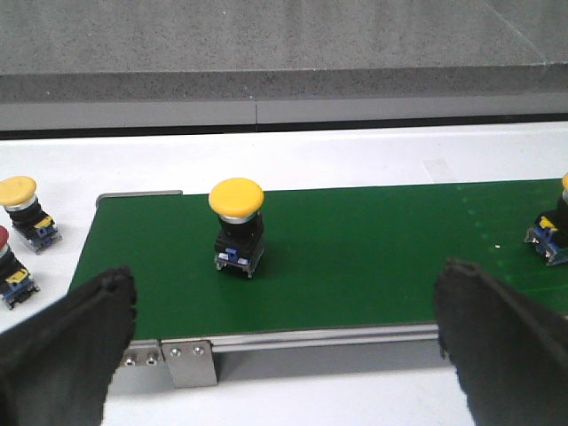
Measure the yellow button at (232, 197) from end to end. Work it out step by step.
Real span ≈ 3.8 cm
Edge pixels: (209, 197), (264, 197)
Apparent span = 264 - 209 = 55 px
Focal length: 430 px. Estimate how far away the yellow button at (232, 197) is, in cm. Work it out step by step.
Depth = focal length × real span / apparent span = 430 × 3.8 / 55 = 29.7 cm
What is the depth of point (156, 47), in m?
0.578
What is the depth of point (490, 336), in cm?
8.1
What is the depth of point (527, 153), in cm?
56.9
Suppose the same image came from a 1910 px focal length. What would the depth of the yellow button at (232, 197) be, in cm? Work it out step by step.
Depth = focal length × real span / apparent span = 1910 × 3.8 / 55 = 132.0 cm
